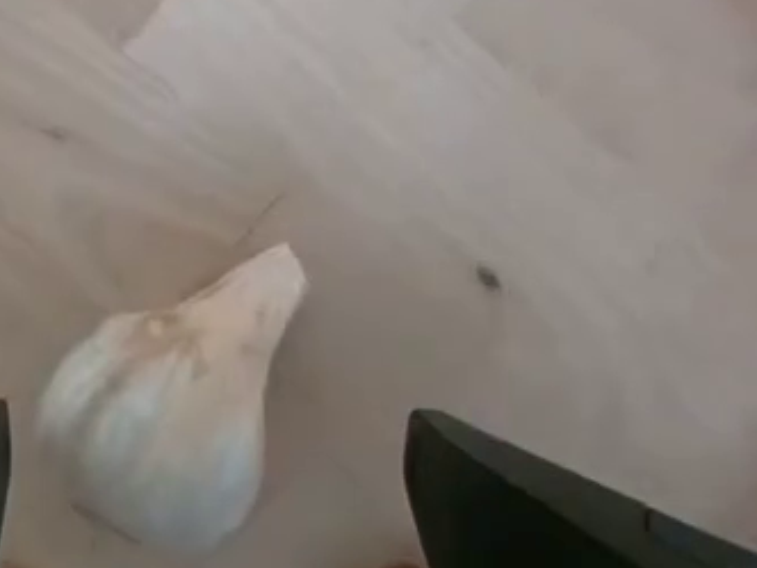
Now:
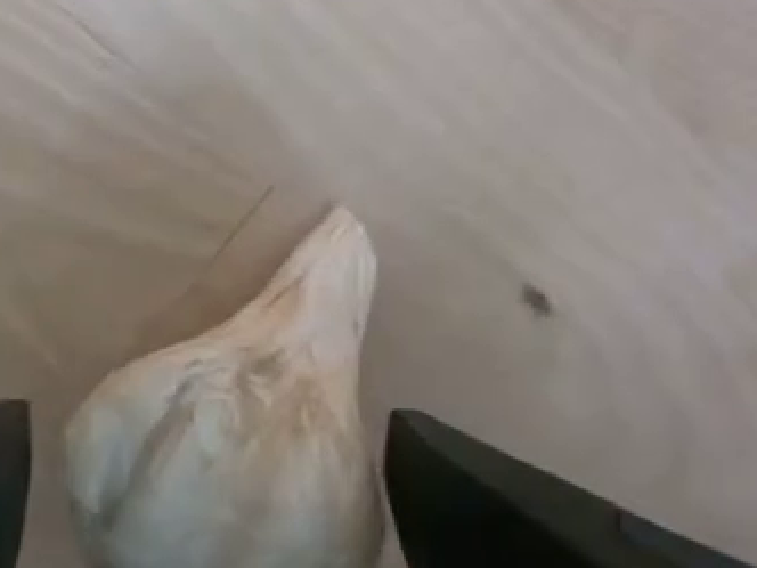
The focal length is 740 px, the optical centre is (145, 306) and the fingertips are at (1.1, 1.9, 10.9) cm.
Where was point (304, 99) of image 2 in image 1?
[310, 129]
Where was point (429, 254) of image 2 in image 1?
[402, 241]
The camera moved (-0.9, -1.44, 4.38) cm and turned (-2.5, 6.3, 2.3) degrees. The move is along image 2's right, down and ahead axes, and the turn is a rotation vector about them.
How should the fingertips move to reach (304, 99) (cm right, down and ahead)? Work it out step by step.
In image 1: (310, 129)
Lens distortion: small
Corrected for the turn = (310, 129) rotated by (2.5, -6.3, -2.3) degrees = (220, 93)
Shift in x = 220 - 304 = -84 px
Pixels from centre = 220 - 145 = 75 px
Depth = (focal length * move right - pixels from centre * move ahead) / shift = (740 * (-0.9) - 75 * 4.38) / (-84) = (-666 - 328.5) / (-84) = -994.5 / (-84) = 11.8 cm
Right of the camera = (x - centre x) * depth / focal length = (304 - 145) * 11.8 / 740 = 2.5 cm
Down from the camera = (y - centre y) * depth / focal length = (99 - 306) * 11.8 / 740 = -3.3 cm
Offset = (right, down, depth) - fingertips = (2.5, -3.3, 11.8) - (1.1, 1.9, 10.9) = (1.4, -5.2, 0.9) cm
Would the fingertips close on that exact spot? no
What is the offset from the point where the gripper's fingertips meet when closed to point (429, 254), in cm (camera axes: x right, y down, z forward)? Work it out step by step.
In image 1: (402, 241)
Lens distortion: small
Corrected for the turn = (402, 241) rotated by (2.5, -6.3, -2.3) degrees = (312, 202)
Shift in x = 312 - 429 = -117 px
Pixels from centre = 312 - 145 = 167 px
Depth = (focal length * move right - pixels from centre * move ahead) / shift = (740 * (-0.9) - 167 * 4.38) / (-117) = (-666 - 731.46) / (-117) = -1397.46 / (-117) = 11.9 cm
Right of the camera = (x - centre x) * depth / focal length = (429 - 145) * 11.9 / 740 = 4.6 cm
Down from the camera = (y - centre y) * depth / focal length = (254 - 306) * 11.9 / 740 = -0.8 cm
Offset = (right, down, depth) - fingertips = (4.6, -0.8, 11.9) - (1.1, 1.9, 10.9) = (3.5, -2.7, 1.0) cm
Would the fingertips close on that exact spot? no
